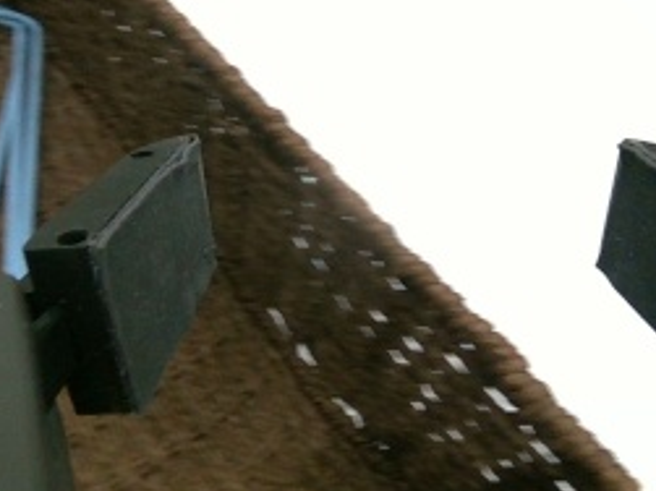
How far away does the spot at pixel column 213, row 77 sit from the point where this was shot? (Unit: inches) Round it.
7 inches
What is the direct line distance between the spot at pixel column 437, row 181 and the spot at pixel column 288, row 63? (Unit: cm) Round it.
12 centimeters
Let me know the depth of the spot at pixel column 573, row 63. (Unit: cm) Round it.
43 centimeters
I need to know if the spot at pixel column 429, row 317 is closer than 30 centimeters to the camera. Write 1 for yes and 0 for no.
1
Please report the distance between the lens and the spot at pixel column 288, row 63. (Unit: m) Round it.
0.37 meters
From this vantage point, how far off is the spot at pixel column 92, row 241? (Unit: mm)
75 millimeters
